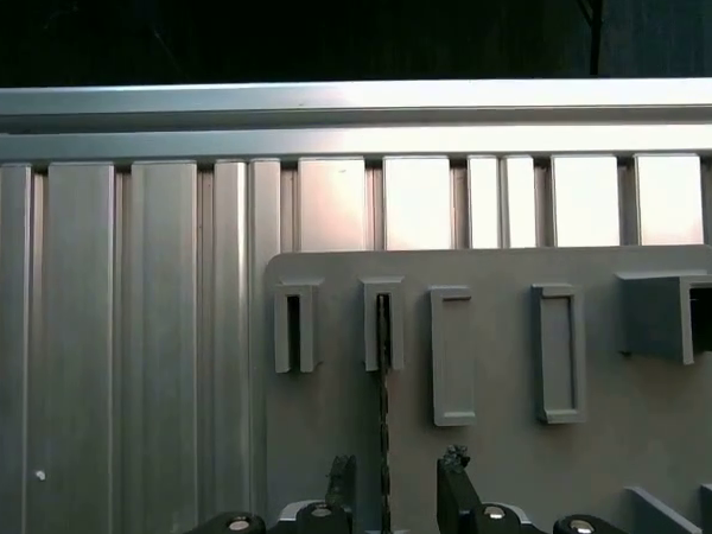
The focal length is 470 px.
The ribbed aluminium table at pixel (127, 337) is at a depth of 22 centimeters.
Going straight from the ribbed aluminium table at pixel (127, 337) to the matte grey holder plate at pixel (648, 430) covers 24 centimeters.
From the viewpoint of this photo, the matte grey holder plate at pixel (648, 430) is 21 centimeters away.
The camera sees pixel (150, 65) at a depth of 108 centimeters.
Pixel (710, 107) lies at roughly 22 centimeters from the camera.
